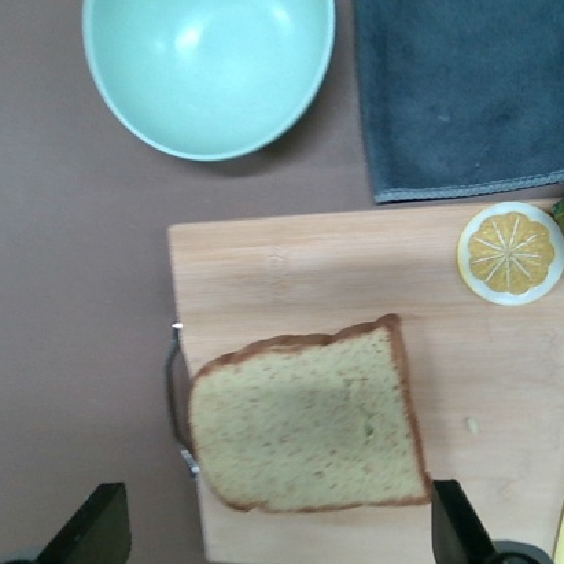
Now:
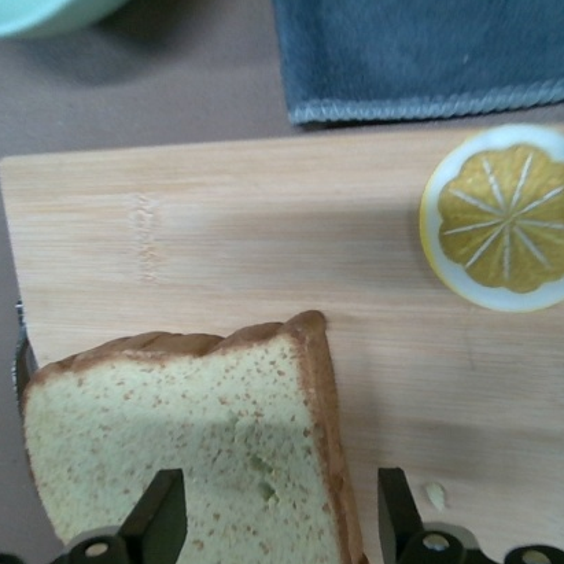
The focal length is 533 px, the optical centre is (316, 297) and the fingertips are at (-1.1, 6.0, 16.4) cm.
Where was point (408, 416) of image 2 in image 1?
[452, 375]
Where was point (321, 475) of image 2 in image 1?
[406, 414]
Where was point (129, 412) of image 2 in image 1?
[273, 387]
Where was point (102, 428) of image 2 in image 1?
[252, 401]
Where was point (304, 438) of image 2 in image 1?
[394, 391]
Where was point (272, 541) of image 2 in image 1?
[371, 464]
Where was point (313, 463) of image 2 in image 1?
[400, 406]
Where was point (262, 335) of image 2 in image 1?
[366, 329]
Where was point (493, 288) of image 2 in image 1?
[501, 293]
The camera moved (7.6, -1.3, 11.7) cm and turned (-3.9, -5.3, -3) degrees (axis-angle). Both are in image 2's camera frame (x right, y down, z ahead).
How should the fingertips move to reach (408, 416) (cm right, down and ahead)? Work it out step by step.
In image 1: (452, 375)
Lens distortion: small
With the camera's turn undone = (452, 375) rotated by (3.9, 5.3, 3) degrees = (501, 348)
Disparity in x = 501 - 408 = 93 px
Pixels from centre = 501 - 316 = 185 px
Depth = (focal length * move right - pixels from centre * move ahead) / disparity = (533 * 7.6 - 185 * 11.7) / 93 = (4050.8 - 2164.5) / 93 = 1886.3 / 93 = 20.3 cm
Right of the camera = (x - centre x) * depth / focal length = (408 - 316) * 20.3 / 533 = 3.5 cm
Down from the camera = (y - centre y) * depth / focal length = (416 - 297) * 20.3 / 533 = 4.5 cm
Offset = (right, down, depth) - fingertips = (3.5, 4.5, 20.3) - (-1.1, 6.0, 16.4) = (4.6, -1.5, 3.9) cm
Is that point where the fingertips would close? no
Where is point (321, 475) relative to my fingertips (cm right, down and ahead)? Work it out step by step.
In image 1: (406, 414)
Lens distortion: small
With the camera's turn undone = (406, 414) rotated by (3.9, 5.3, 3) degrees = (451, 384)
Disparity in x = 451 - 321 = 130 px
Pixels from centre = 451 - 316 = 135 px
Depth = (focal length * move right - pixels from centre * move ahead) / disparity = (533 * 7.6 - 135 * 11.7) / 130 = (4050.8 - 1579.5) / 130 = 2471.3 / 130 = 19.0 cm
Right of the camera = (x - centre x) * depth / focal length = (321 - 316) * 19.0 / 533 = 0.2 cm
Down from the camera = (y - centre y) * depth / focal length = (475 - 297) * 19.0 / 533 = 6.3 cm
Offset = (right, down, depth) - fingertips = (0.2, 6.3, 19.0) - (-1.1, 6.0, 16.4) = (1.3, 0.3, 2.6) cm
Is that point where the fingertips would close? no
